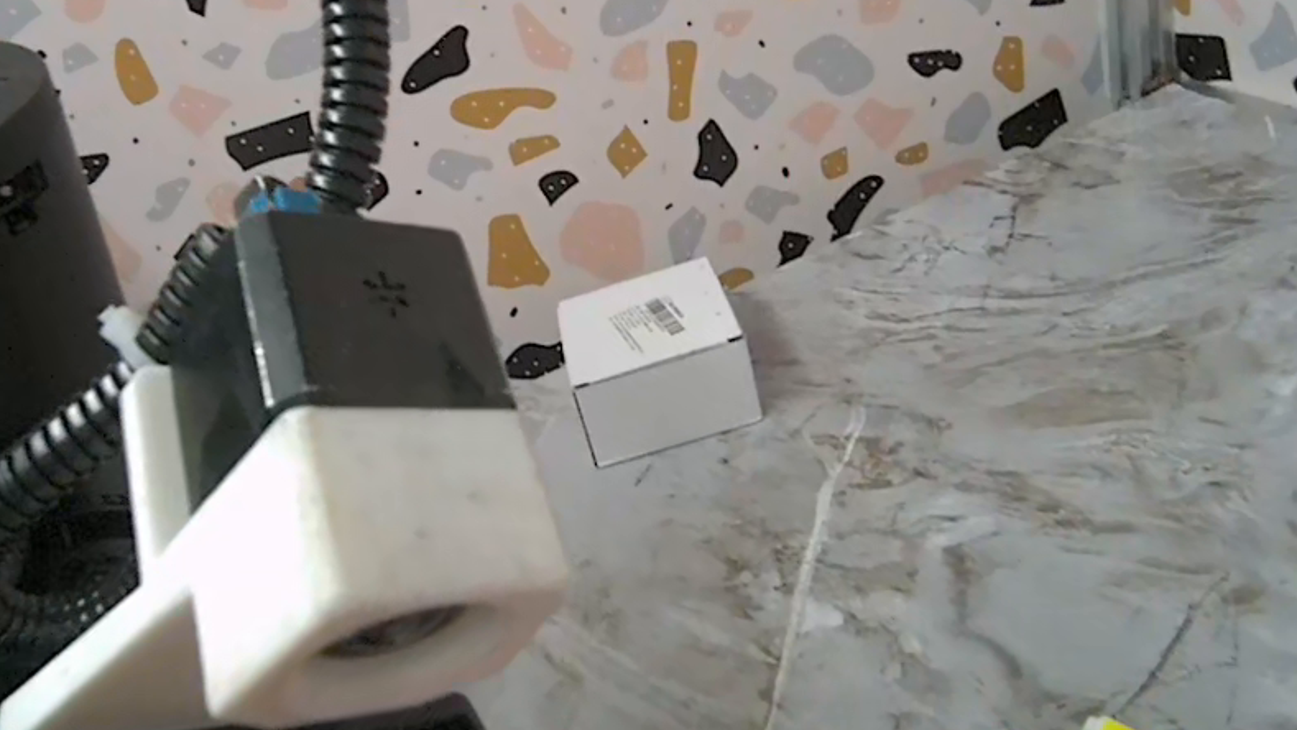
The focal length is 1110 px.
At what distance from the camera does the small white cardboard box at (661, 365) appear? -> 56.1 centimeters
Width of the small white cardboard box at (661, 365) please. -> 8.8 centimeters
